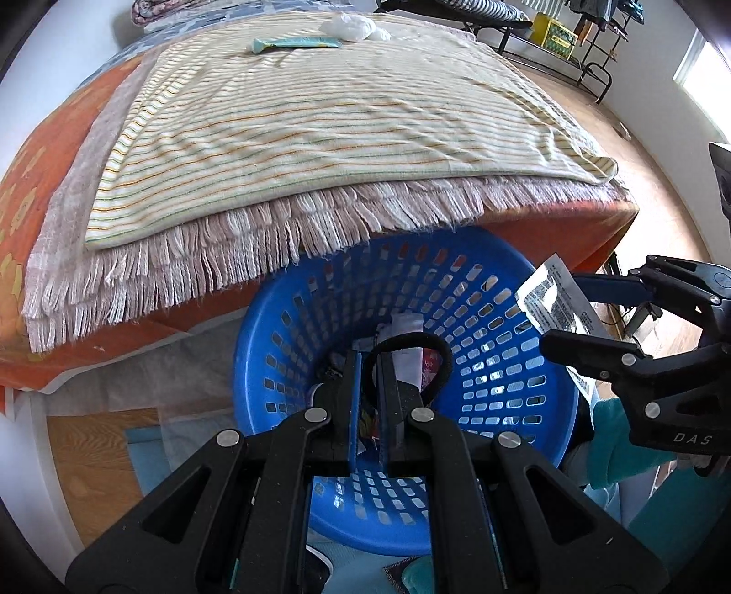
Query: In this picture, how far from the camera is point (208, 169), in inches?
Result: 5.4 in
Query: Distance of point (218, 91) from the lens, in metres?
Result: 0.172 m
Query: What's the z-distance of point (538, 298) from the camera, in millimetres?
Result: 137 mm
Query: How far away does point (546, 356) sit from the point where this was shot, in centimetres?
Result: 11.6 cm
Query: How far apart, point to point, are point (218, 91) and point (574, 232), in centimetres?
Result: 37.7 cm
